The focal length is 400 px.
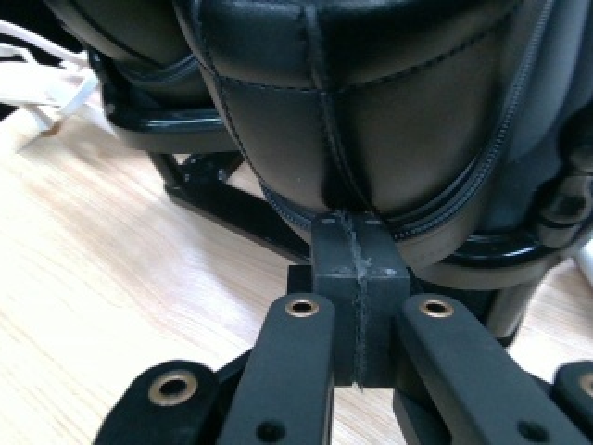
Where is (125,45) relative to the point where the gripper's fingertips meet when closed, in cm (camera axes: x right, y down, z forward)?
(-9.0, -8.6, 7.0)

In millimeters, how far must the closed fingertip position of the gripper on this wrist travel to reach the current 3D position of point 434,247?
30

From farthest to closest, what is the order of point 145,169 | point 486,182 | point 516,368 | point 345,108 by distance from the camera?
point 145,169 > point 486,182 > point 345,108 > point 516,368

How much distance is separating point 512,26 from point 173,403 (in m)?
0.098

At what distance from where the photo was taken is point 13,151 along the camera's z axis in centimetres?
41.7

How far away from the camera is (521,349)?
0.212 m

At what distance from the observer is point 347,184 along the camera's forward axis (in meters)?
0.096

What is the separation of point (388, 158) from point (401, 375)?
0.045 meters

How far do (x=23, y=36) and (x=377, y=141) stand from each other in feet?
1.326

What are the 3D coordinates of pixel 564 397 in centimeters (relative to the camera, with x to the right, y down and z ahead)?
(3.7, 2.4, 5.4)

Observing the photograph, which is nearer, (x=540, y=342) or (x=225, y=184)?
(x=540, y=342)

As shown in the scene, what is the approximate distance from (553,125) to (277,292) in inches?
7.50

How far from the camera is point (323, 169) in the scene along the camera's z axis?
94mm

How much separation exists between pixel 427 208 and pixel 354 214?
20mm

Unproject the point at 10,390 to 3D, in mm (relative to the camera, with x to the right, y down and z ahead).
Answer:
(-181, 106, 261)

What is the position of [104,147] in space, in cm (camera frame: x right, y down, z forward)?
(-18.3, -7.2, 39.1)

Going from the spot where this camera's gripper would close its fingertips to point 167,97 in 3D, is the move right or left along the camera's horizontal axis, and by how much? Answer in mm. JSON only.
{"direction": "left", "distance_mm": 79}

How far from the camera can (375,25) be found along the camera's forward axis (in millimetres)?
65

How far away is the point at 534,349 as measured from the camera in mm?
211

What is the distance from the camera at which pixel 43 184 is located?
0.376 m

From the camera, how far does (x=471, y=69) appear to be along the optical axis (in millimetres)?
91

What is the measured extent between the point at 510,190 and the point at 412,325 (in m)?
0.082

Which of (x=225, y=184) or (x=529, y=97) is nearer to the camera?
(x=529, y=97)

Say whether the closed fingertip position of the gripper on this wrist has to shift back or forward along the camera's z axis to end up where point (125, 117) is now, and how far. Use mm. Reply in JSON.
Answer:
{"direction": "forward", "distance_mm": 113}

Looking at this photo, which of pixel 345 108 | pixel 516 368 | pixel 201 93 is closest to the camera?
pixel 516 368

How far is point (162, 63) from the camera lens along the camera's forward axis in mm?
191
